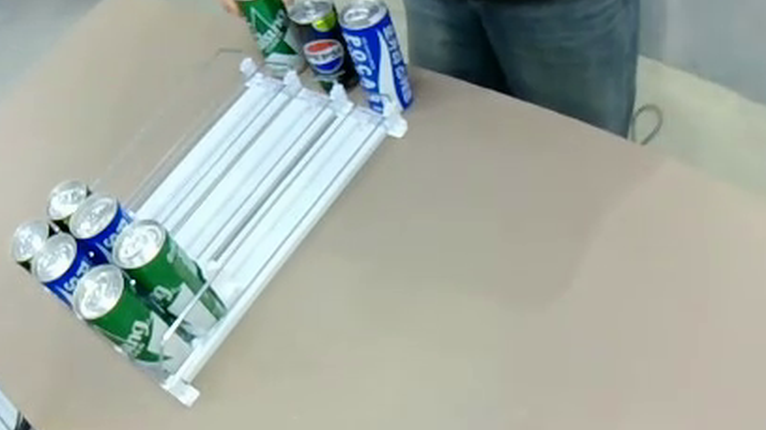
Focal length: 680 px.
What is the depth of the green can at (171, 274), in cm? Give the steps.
Physical size ≈ 5.1 cm
Edges: (148, 296), (190, 258)
Size in the image = √((190 - 148)² + (296 - 258)²) = 57 px
Distance = focal length · physical size / size in the image = 680 · 5.1 / 57 = 60.8 cm
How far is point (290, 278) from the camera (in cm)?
67.9
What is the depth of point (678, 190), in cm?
59.2
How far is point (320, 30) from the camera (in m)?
0.717
